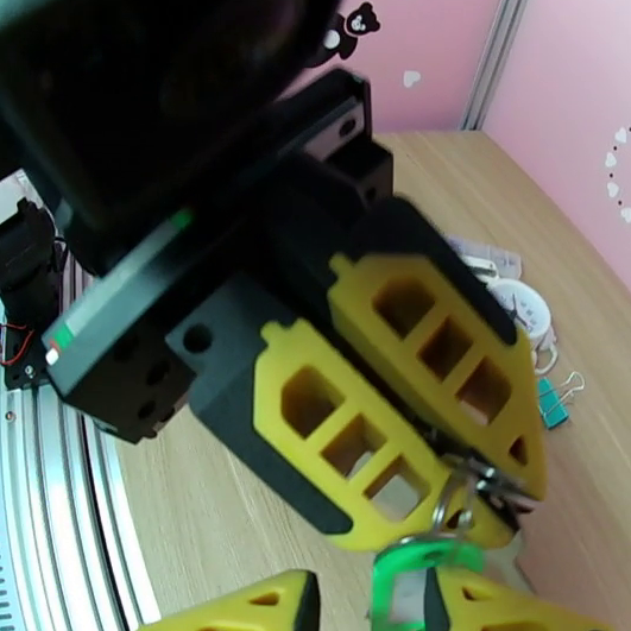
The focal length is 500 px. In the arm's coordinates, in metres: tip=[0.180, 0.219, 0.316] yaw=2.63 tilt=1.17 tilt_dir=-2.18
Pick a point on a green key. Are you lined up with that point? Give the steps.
Green key: pixel (401, 566)
Going straight down, the gripper lands at: (378, 590)
Offset right in the image ≈ 0.002 m
Offset up in the image ≈ 0.003 m
Image right, in the arm's axes = (cos(yaw), sin(yaw)) = (cos(2.63), sin(2.63)) = (-0.872, 0.490)
Image up, in the arm's axes = (-sin(yaw), cos(yaw)) = (-0.490, -0.872)
Move = offset right × image right + offset up × image up = 0.002 × (-0.872, 0.490) + 0.003 × (-0.490, -0.872) = (-0.003, -0.002) m
Target = tip + move = (0.180, 0.219) + (-0.003, -0.002) = (0.177, 0.217) m
Distance to move = √((-0.003)² + (-0.002)²) = 0.004 m
Lined up (within 0.02 m)? 0.004 < 0.02, so yes
